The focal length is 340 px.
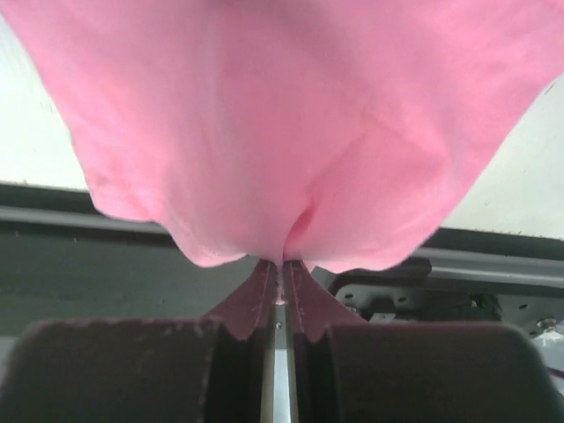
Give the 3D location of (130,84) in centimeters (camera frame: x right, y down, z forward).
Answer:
(-6.1, -5.3, 13.7)

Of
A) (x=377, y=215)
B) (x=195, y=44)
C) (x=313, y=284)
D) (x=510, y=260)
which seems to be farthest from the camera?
(x=510, y=260)

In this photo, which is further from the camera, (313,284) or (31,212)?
(31,212)

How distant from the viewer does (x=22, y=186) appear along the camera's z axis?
0.17 m

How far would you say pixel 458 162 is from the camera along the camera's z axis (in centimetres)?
16.8

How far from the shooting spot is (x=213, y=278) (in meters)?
0.23

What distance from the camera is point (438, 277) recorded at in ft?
0.81

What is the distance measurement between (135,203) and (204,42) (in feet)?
0.29

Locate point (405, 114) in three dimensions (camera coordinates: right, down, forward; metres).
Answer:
(0.054, -0.045, 0.149)

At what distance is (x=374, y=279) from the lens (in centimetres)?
24.3

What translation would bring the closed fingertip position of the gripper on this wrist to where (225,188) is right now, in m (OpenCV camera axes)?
(-0.026, -0.031, 0.014)

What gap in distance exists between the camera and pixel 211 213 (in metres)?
0.17

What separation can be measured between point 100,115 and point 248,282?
0.10 meters

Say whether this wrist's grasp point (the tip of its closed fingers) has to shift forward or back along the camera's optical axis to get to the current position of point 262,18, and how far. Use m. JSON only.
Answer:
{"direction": "back", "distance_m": 0.029}

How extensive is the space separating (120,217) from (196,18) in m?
0.10

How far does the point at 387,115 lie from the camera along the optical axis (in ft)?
0.49

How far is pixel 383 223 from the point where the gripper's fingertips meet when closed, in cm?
6.3

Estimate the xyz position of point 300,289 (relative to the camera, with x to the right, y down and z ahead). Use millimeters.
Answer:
(5, 21, 97)

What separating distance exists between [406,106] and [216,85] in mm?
80

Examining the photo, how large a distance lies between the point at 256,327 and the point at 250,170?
0.10 m

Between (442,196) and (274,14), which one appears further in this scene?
(442,196)

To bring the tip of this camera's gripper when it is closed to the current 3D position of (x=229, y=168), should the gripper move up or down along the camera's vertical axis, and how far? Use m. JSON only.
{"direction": "up", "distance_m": 0.039}

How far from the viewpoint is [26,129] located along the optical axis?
0.15 metres

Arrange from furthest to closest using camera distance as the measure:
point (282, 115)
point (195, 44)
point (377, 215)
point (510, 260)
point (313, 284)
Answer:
point (510, 260), point (377, 215), point (282, 115), point (195, 44), point (313, 284)

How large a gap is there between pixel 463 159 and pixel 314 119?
7.8cm

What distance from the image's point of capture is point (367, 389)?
0.03 metres

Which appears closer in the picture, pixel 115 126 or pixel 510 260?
pixel 115 126
